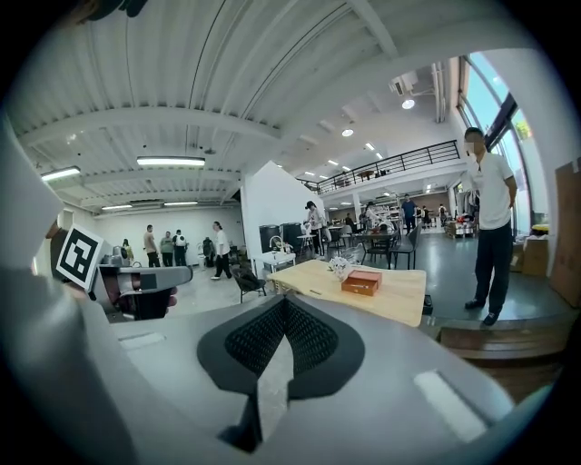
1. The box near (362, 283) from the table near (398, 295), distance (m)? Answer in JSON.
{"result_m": 0.270}
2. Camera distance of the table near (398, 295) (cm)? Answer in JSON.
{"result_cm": 69.1}
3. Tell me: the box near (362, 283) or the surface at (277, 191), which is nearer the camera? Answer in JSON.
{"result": "box near (362, 283)"}
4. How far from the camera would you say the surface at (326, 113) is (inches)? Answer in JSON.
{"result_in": 53.9}
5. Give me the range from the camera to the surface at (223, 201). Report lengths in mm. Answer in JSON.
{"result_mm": 5124}
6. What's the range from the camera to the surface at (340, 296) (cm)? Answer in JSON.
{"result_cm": 84.9}
